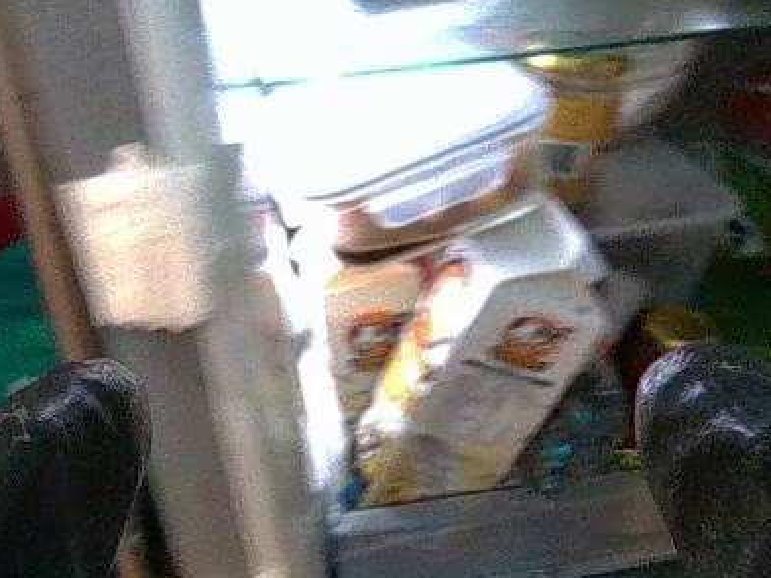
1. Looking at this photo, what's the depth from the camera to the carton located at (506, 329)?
about 399 mm
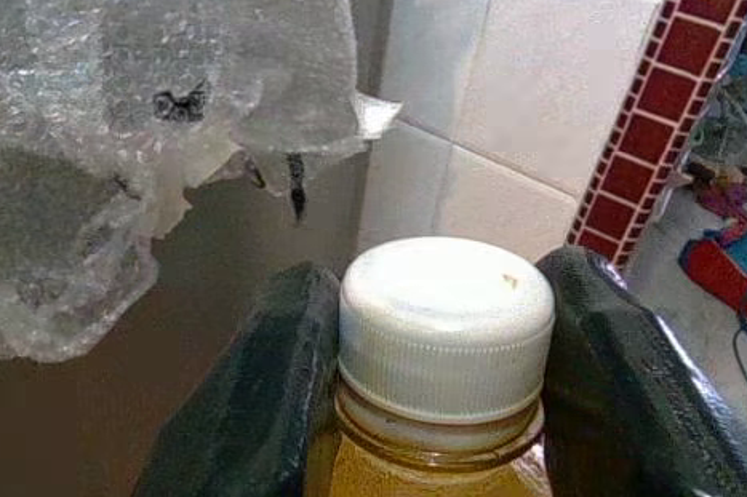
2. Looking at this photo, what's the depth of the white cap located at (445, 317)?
about 75 mm
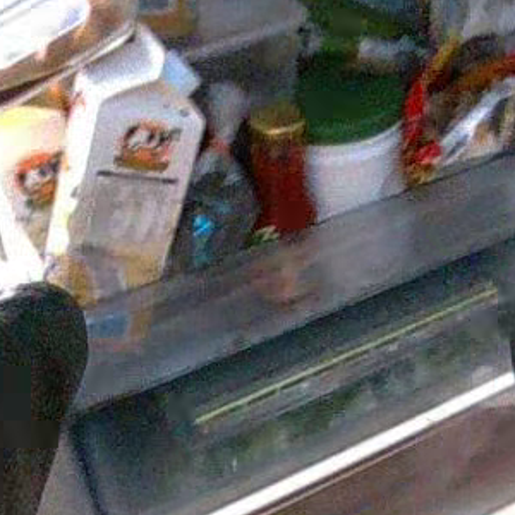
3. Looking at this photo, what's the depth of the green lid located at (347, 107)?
about 502 mm
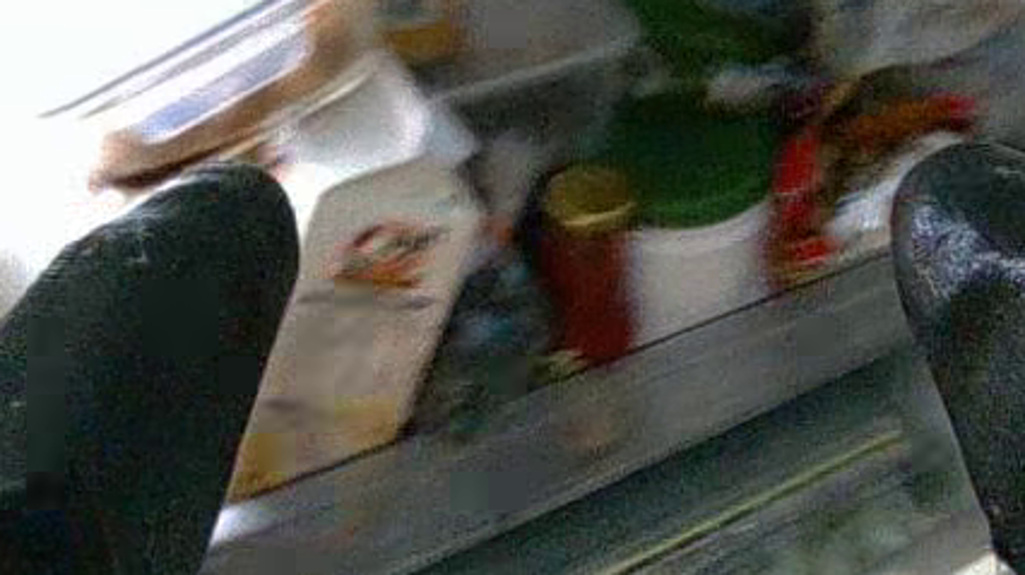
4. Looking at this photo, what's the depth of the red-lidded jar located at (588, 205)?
about 435 mm
